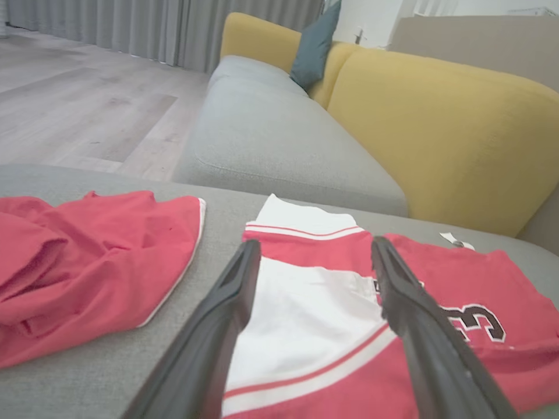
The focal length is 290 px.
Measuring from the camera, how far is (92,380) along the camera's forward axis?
0.583 ft

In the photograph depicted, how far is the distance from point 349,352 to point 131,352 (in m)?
0.152

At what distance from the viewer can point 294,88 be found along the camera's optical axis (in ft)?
5.404

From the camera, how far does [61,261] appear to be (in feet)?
0.709

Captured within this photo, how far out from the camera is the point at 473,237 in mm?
498

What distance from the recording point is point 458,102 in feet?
2.140

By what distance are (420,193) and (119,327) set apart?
725 mm

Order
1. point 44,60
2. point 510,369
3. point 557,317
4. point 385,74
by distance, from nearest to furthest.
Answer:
point 510,369 < point 557,317 < point 385,74 < point 44,60

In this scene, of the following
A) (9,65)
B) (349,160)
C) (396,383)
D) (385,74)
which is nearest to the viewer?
(396,383)

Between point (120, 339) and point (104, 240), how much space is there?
91 millimetres

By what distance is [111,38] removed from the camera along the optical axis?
10.335ft

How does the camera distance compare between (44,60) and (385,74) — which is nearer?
(385,74)

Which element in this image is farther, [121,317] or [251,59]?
[251,59]

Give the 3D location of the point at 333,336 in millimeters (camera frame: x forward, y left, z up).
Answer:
(217, -43, -101)

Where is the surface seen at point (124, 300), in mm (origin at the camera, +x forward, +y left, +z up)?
(205, 106, -63)

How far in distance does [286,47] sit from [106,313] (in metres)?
2.744

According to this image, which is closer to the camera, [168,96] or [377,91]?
[377,91]

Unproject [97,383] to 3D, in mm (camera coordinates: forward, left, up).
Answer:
(177, 110, -106)

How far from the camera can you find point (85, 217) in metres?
0.274

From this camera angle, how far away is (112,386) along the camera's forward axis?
17.7 cm

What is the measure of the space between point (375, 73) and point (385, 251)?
120.1 centimetres

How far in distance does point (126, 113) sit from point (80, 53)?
1576mm

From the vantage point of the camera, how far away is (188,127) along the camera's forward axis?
170.8cm
